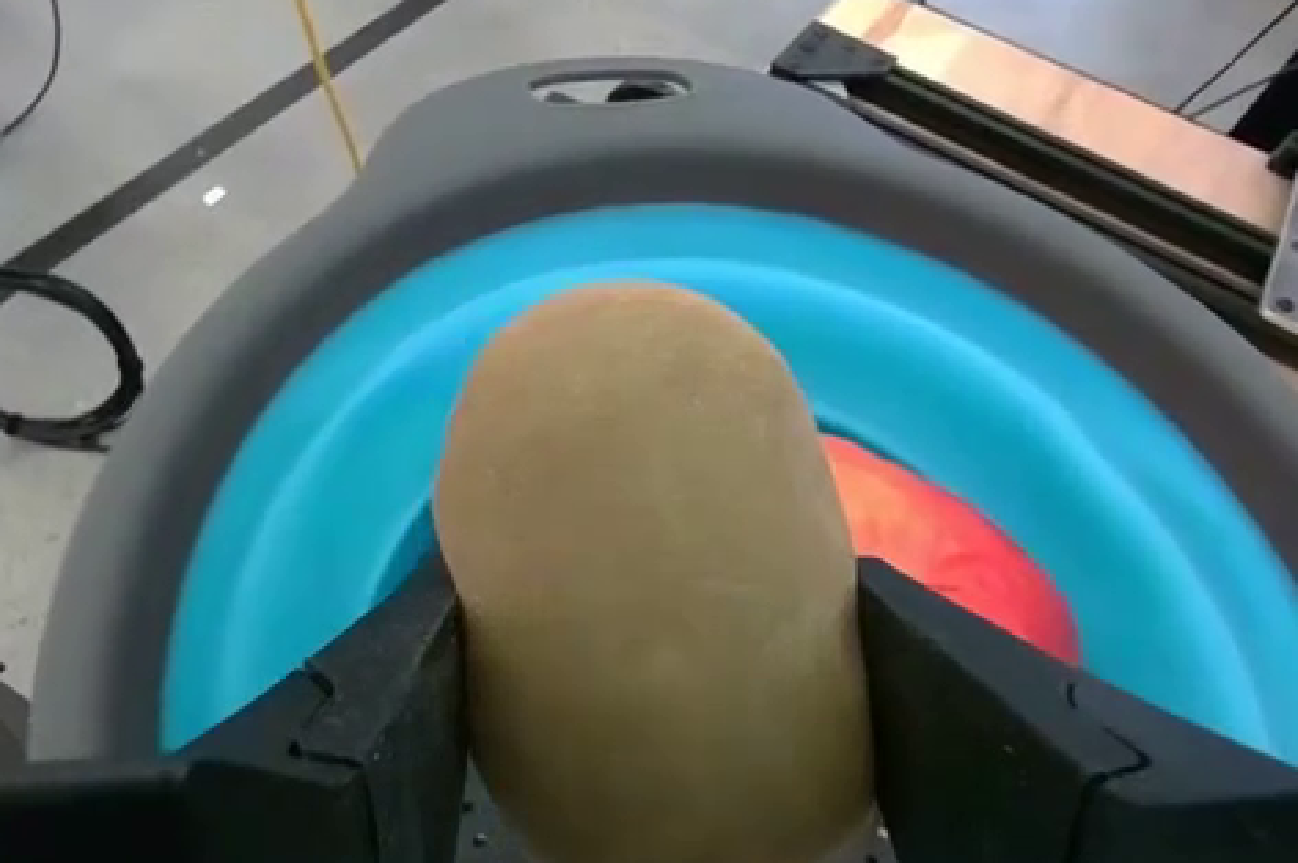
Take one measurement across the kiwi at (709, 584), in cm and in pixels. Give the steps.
Actual size ≈ 4.2 cm
Edge pixels: (463, 626), (853, 561)
Size in the image = √((853 − 463)² + (626 − 561)²) = 395 px
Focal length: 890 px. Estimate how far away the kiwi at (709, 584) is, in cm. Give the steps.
Depth = focal length × actual size / size in the image = 890 × 4.2 / 395 = 9.5 cm
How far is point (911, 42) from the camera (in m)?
0.609
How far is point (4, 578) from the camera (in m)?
1.192
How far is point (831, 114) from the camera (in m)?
0.182
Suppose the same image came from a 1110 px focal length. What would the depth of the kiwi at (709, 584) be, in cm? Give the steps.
Depth = focal length × actual size / size in the image = 1110 × 4.2 / 395 = 11.8 cm
